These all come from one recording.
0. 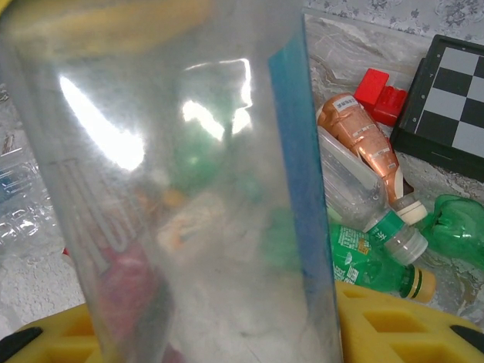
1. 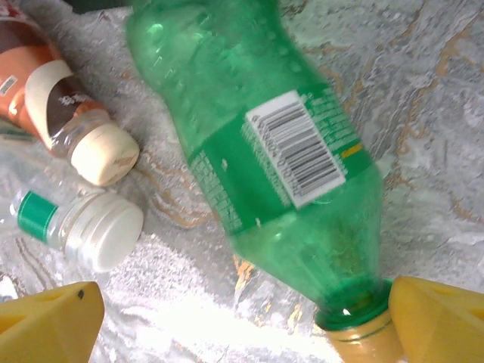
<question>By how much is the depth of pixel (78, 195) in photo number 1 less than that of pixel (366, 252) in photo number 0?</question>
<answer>0.118 m</answer>
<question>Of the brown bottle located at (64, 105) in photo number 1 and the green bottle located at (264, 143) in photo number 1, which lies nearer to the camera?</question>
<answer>the green bottle</answer>
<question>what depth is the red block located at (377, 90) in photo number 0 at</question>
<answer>about 0.390 m</answer>
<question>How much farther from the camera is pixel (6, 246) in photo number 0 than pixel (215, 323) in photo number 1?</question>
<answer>0.181 m</answer>
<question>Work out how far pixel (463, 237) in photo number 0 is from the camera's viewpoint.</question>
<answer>about 0.277 m</answer>
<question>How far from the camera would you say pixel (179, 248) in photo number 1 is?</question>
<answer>about 0.169 m</answer>
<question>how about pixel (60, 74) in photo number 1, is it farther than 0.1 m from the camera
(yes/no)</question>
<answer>yes</answer>
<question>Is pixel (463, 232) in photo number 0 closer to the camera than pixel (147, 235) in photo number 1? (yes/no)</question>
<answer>no</answer>
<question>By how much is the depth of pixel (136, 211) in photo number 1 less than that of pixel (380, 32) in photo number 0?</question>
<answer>0.326 m</answer>
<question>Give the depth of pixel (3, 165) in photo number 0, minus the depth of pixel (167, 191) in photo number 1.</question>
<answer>0.180 m</answer>
